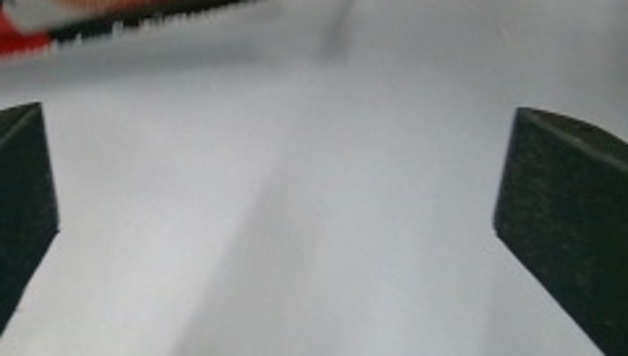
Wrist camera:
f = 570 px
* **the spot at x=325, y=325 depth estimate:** 0.166 m.
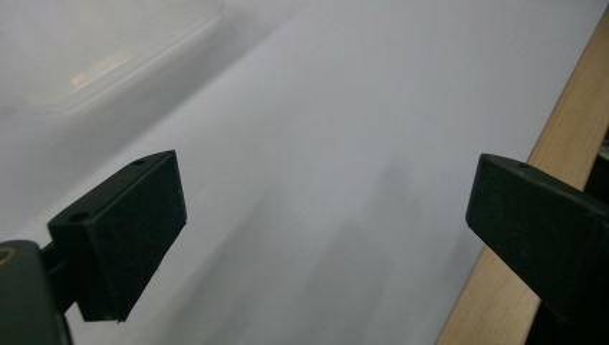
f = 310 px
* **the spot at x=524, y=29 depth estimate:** 0.192 m.
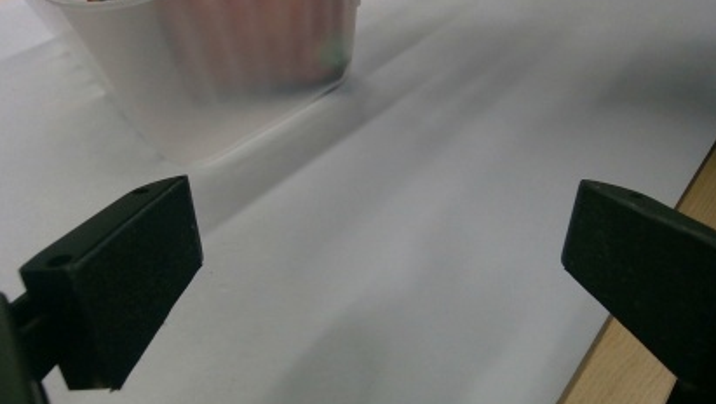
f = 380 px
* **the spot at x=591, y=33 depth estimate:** 0.284 m.
